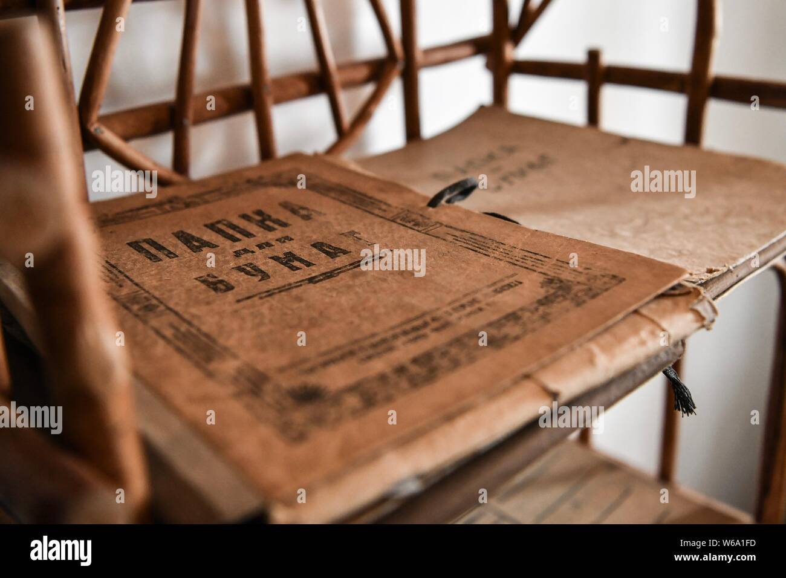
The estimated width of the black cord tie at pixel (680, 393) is 8 mm.
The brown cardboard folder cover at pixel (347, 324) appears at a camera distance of 535 mm.
